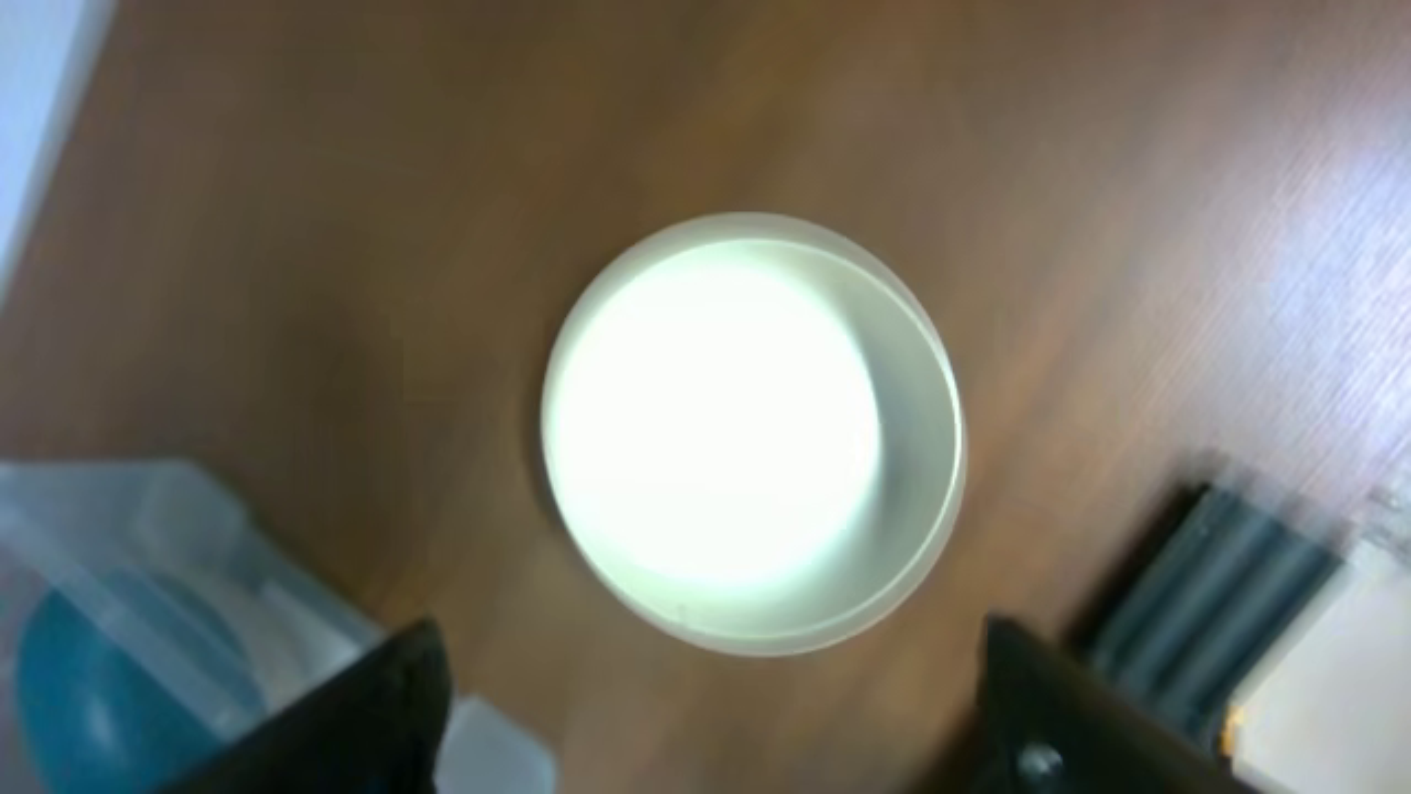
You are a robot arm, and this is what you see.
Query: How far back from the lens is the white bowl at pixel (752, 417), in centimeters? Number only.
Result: 38.4
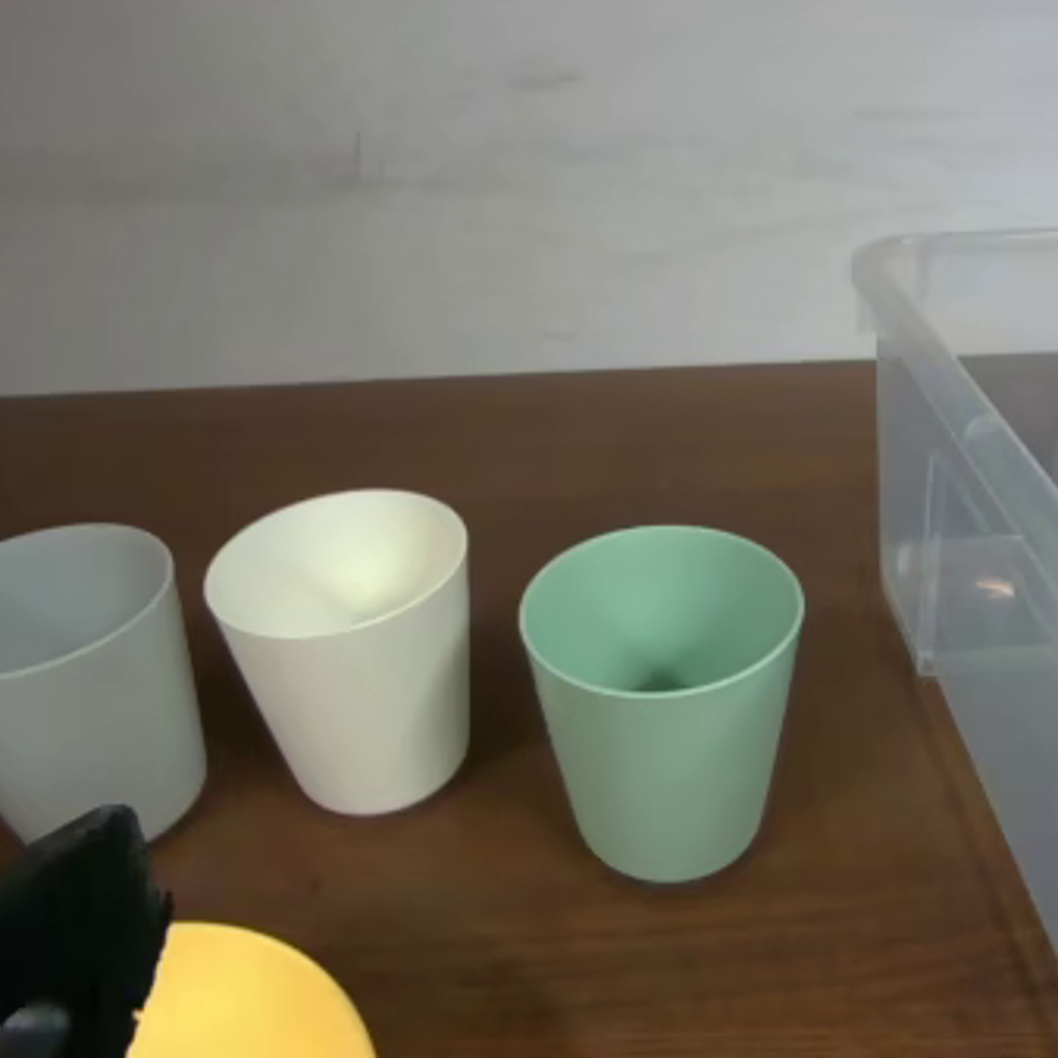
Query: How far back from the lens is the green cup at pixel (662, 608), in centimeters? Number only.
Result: 32.0
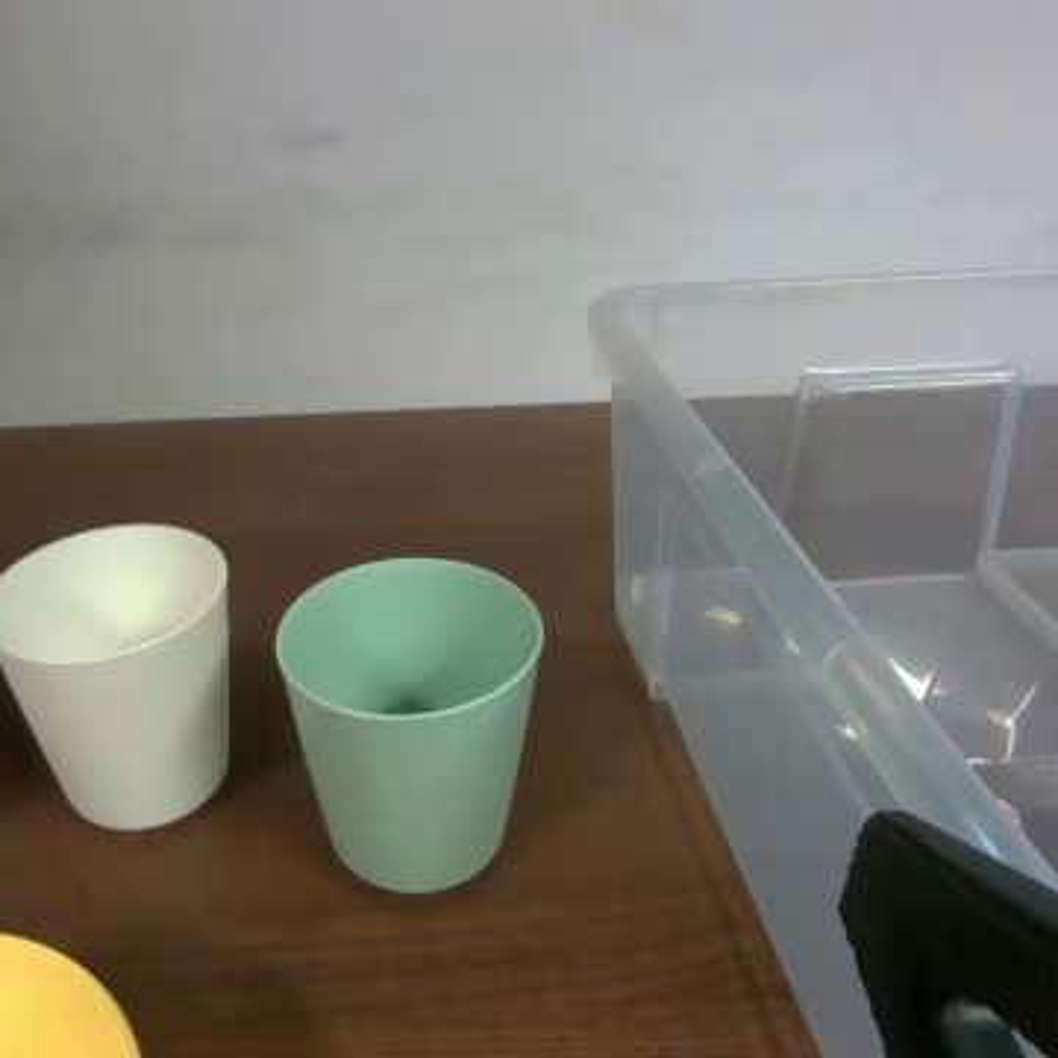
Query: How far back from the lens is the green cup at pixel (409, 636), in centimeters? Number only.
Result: 32.0
